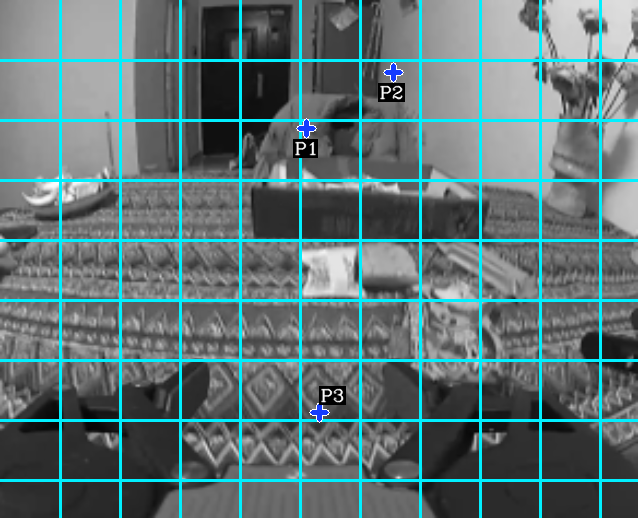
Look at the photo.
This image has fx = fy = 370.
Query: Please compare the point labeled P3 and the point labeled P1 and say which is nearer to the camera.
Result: the point labeled P3
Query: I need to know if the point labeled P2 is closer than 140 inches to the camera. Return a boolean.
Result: true
